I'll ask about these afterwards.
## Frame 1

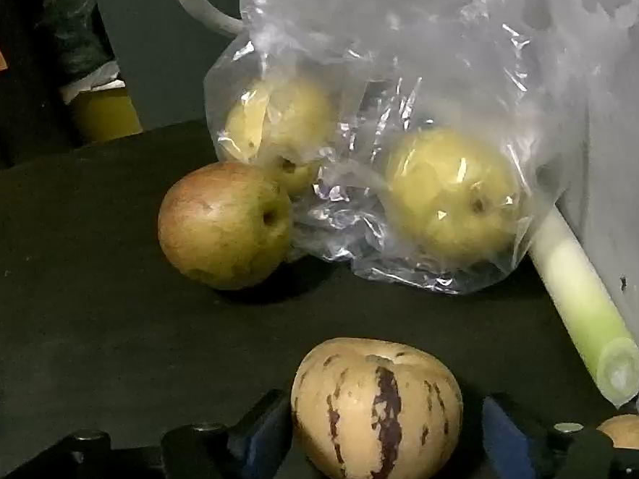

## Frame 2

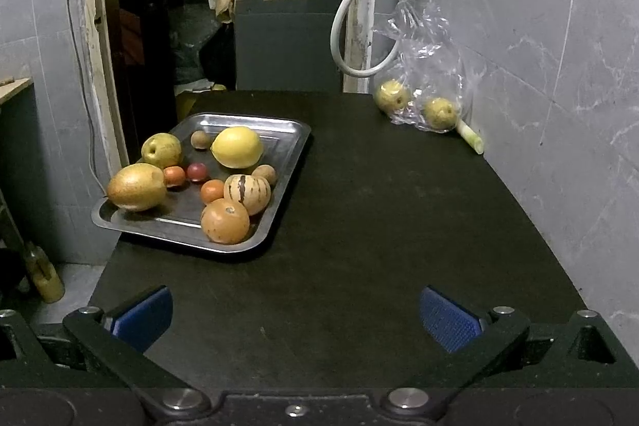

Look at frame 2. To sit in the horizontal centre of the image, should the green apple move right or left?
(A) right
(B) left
A
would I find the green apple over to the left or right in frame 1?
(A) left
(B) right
B
